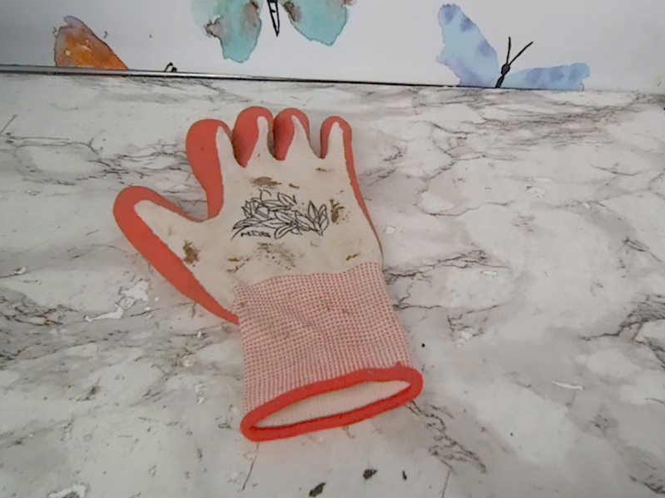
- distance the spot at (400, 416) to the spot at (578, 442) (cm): 7.1
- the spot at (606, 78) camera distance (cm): 45.3
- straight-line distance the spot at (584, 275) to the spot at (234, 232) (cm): 18.0
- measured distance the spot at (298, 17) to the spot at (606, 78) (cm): 26.2
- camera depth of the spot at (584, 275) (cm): 28.0
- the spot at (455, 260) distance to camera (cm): 28.7
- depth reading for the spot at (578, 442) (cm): 21.2
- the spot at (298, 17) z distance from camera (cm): 44.5
